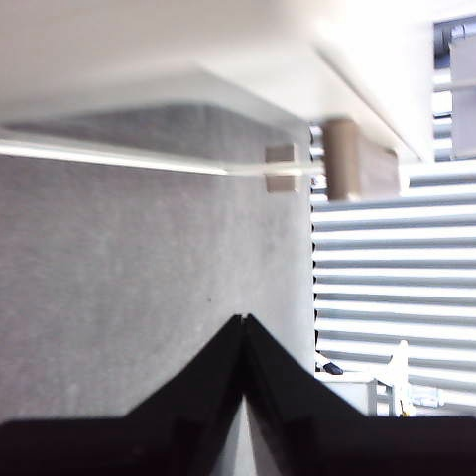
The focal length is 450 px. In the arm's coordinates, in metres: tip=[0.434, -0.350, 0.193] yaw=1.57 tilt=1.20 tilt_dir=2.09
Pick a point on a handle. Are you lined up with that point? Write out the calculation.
Handle: at (359, 172)
Going straight down, the gripper lands: left of the picture
Gap right in the picture ≈ 0.042 m
Gap up in the picture ≈ 0.057 m
Picture right, in the arm's axes = (cos(yaw), sin(yaw)) = (cos(1.57), sin(1.57)) = (0.001, 1.000)
Picture up, in the arm's axes = (-sin(yaw), cos(yaw)) = (-1.000, 0.001)
Move = gap right × picture right + gap up × picture up = 0.042 × (0.001, 1.000) + 0.057 × (-1.000, 0.001) = (-0.057, 0.042) m
New position = tip + move = (0.434, -0.350) + (-0.057, 0.042) = (0.377, -0.308) m
Distance to move = √((-0.057)² + 0.042²) = 0.071 m
Lined up (within 0.02 m)? 0.071 ≥ 0.02, so no
